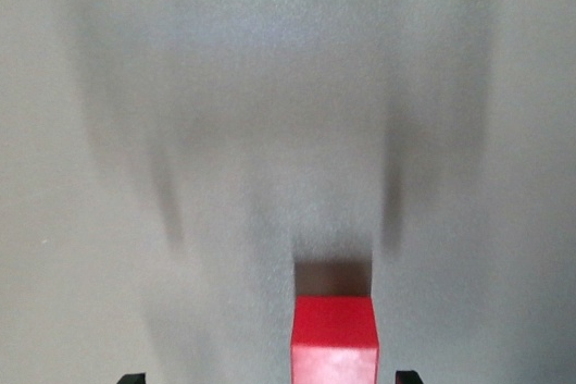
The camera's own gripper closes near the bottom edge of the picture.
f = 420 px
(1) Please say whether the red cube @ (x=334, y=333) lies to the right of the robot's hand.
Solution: yes
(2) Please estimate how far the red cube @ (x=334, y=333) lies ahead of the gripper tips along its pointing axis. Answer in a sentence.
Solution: Along the gripper's pointing direction, the red cube @ (x=334, y=333) lies ahead of the fingertips by 0.7 cm.
